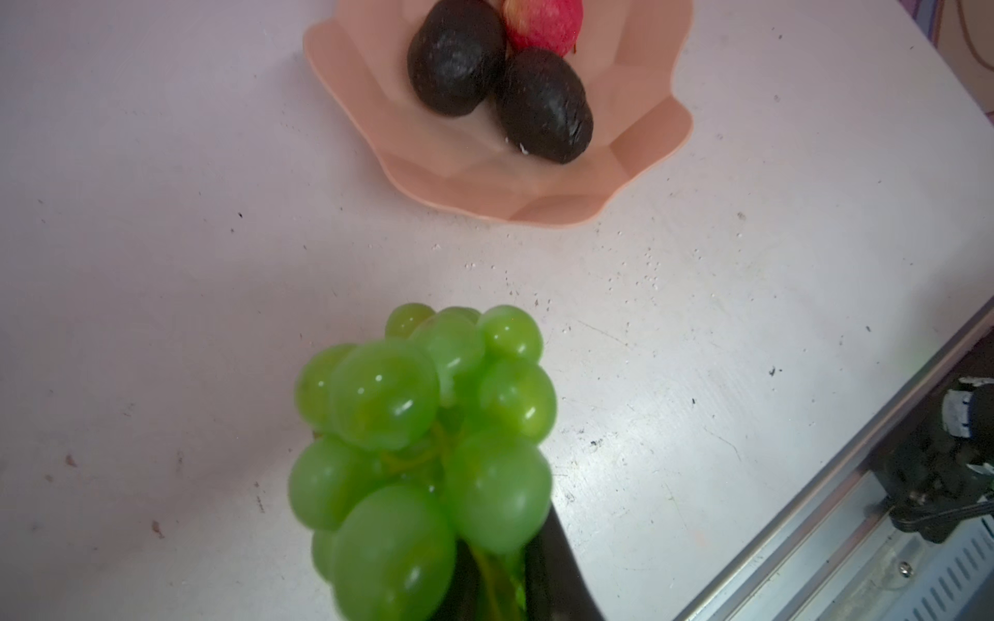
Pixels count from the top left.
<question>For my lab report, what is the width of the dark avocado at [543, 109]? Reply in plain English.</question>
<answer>It's about 59 millimetres across.</answer>
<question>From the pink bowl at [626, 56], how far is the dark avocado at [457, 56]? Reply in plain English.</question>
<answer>approx 136 millimetres</answer>
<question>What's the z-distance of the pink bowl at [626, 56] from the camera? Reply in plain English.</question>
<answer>I'd say 267 millimetres.</answer>
